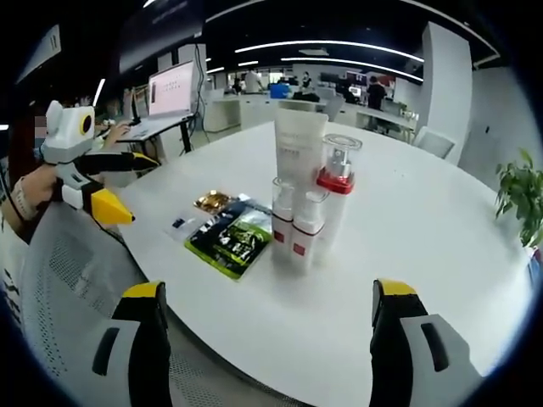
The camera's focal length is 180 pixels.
**depth of point <390, 110> relative to the tall white squeeze tube located at <299, 148>, how much more**
229.2 cm

**Under 10 cm from the camera, the red collar located at <337, 191>?**
no

**Along the viewing direction, how far away is point <378, 158>?**
56.5 cm

**Please report the distance between the lens and point <156, 310>.**
6.6 cm

**So how far away from us is point <232, 80> in this picture?**
423.7 cm

**Find the distance between point <230, 210> and the camera.**
33.2 cm

**How far back from the lens is point <291, 62>?**
366.2 cm

